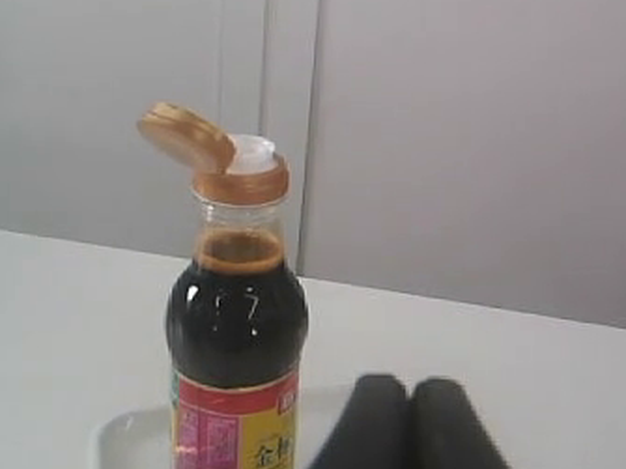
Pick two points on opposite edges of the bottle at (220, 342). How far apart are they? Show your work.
Physical size ≈ 6.0 cm
Endpoints: (169, 346), (305, 337)
Apparent size = √((305 - 169)² + (346 - 337)²) = 136 px
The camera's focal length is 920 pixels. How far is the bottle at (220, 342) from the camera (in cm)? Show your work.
Distance = focal length · physical size / apparent size = 920 · 6.0 / 136 = 40.6 cm
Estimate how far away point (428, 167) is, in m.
1.180
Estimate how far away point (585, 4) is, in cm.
107.1
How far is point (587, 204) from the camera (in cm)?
117.1
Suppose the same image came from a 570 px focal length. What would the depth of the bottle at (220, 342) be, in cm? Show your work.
Distance = focal length · physical size / apparent size = 570 · 6.0 / 136 = 25.1 cm
